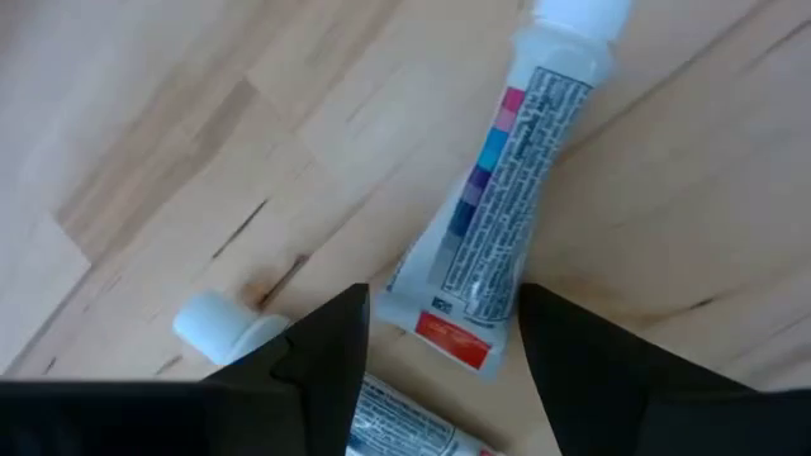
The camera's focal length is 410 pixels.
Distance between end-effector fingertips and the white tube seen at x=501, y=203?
Distance from the claw tips to the white tube seen at x=501, y=203 is estimated at 35 mm.
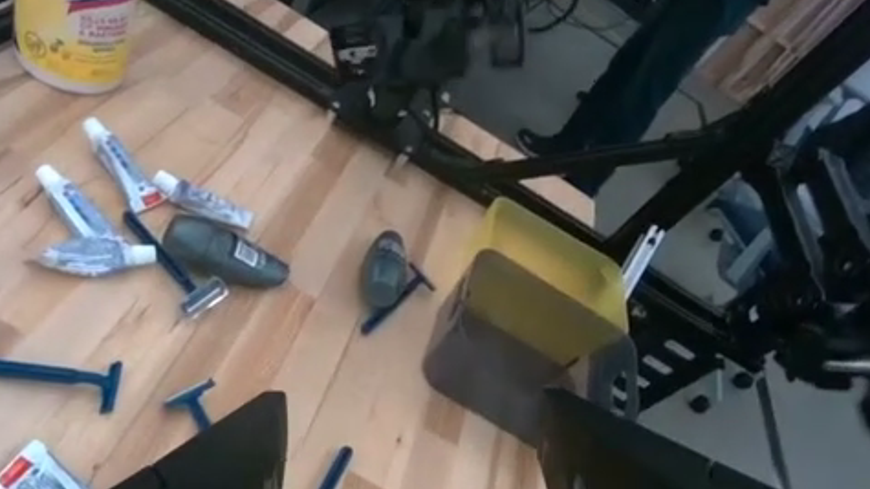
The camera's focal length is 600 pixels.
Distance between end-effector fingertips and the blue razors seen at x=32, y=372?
Distance from the claw tips to the blue razors seen at x=32, y=372 is estimated at 387 mm.
